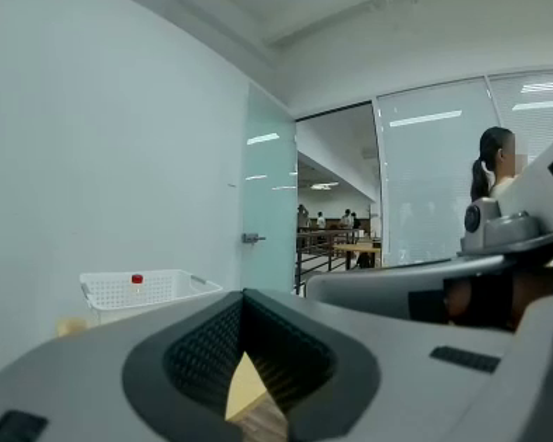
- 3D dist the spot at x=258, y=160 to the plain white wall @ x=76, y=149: 1.30 meters
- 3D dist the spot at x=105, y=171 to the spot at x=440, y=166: 2.36 meters
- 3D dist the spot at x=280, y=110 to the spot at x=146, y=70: 1.34 meters
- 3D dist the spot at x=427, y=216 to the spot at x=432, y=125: 0.79 meters
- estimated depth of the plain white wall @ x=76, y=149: 0.68 meters
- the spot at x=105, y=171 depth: 0.82 meters
